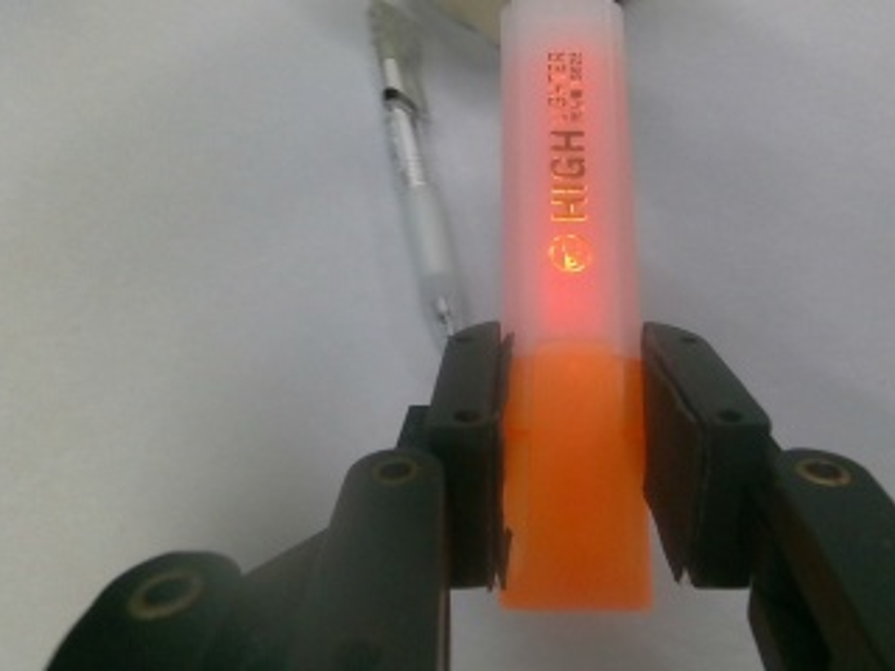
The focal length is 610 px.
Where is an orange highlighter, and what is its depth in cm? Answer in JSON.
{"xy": [577, 364], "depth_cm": 8.2}
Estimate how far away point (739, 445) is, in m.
0.070
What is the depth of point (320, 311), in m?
0.176
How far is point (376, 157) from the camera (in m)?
0.199
